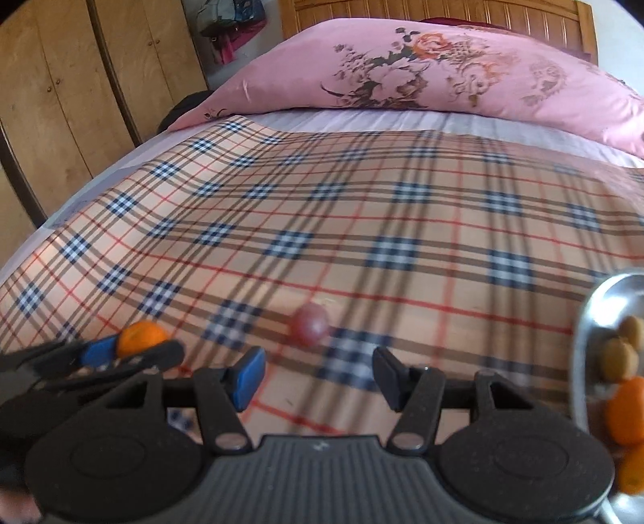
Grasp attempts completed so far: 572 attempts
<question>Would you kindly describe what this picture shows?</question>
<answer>A black gripper is held over a bed with a plaid cover, where a small reddish round fruit lies near the middle, with a metal dish of fruit at the right and a floral pillow at the back.</answer>
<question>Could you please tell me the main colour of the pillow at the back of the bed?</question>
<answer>Pink</answer>
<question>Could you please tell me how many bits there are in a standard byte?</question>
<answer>Eight bits</answer>
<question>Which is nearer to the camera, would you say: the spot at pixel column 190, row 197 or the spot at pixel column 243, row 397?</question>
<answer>spot at pixel column 243, row 397</answer>
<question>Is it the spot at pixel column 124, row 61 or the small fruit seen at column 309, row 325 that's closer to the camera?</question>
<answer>small fruit seen at column 309, row 325</answer>
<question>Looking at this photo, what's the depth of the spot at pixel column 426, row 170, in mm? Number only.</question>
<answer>323</answer>
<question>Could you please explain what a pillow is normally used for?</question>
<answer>It is normally used to support the head while resting or sleeping.</answer>
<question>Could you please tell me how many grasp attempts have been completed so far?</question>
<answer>So far, 572 grasp attempts have been completed.</answer>
